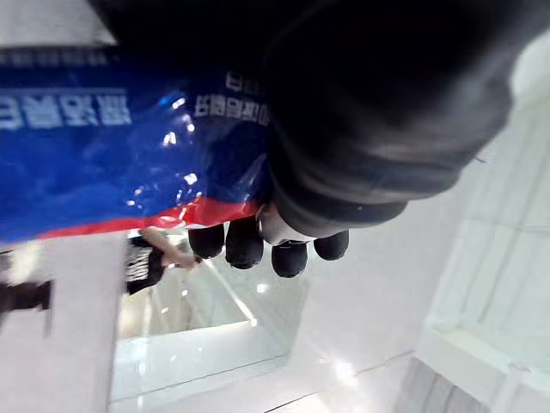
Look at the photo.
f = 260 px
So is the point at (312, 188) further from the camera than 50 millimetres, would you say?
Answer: Yes
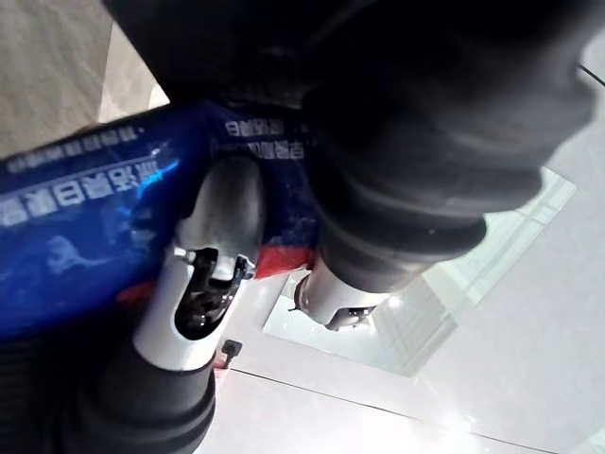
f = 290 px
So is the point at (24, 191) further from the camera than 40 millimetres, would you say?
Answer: Yes
